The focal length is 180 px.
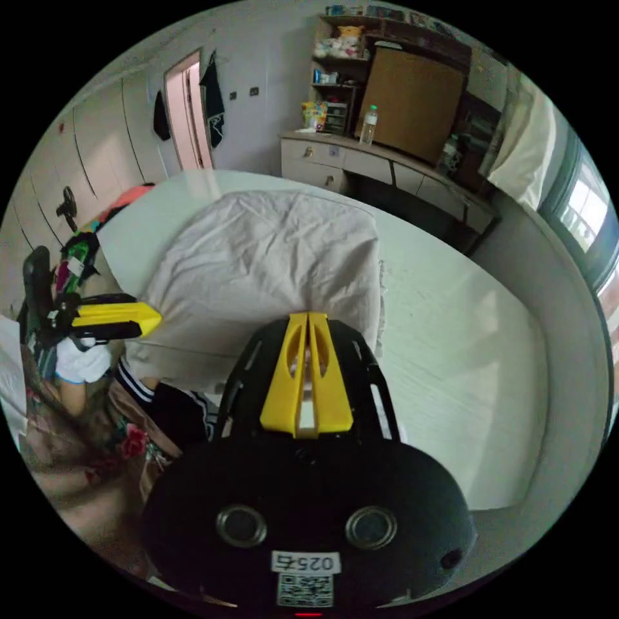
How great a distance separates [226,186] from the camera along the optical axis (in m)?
0.42

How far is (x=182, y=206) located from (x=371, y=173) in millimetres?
1063

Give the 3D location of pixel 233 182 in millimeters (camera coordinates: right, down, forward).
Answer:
(-242, -409, 439)

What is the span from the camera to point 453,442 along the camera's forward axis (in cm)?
13.8

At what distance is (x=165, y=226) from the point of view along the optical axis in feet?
1.06

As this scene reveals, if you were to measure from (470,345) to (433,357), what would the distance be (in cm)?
7.8

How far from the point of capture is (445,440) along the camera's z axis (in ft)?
0.46

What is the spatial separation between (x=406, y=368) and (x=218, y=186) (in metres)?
0.66

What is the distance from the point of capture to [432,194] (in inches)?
30.85

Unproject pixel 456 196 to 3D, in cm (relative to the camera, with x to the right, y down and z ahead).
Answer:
(83.0, -68.3, 70.2)

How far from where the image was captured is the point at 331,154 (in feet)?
2.92

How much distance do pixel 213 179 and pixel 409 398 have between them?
77.3 centimetres

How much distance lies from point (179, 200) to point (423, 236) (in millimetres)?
677

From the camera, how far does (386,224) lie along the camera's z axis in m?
0.36

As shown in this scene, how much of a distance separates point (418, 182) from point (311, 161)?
71.5cm

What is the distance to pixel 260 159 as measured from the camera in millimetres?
1627

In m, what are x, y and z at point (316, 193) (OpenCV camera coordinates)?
(0.011, -0.313, 0.404)

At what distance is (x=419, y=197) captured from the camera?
0.84m
